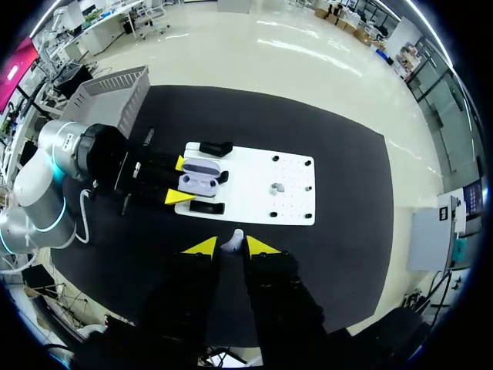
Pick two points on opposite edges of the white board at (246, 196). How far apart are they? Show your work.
Real span ≈ 15.5 cm
Edges: (244, 222), (251, 149)
Span in the image = √((251 - 244)² + (222 - 149)²) = 73 px
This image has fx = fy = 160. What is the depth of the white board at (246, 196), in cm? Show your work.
Depth = focal length · real span / span in the image = 160 · 15.5 / 73 = 34.0 cm
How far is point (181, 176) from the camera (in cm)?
19.0
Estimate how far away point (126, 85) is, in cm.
37.2
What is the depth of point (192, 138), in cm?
35.4
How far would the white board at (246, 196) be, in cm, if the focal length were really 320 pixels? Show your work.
Depth = focal length · real span / span in the image = 320 · 15.5 / 73 = 67.9 cm
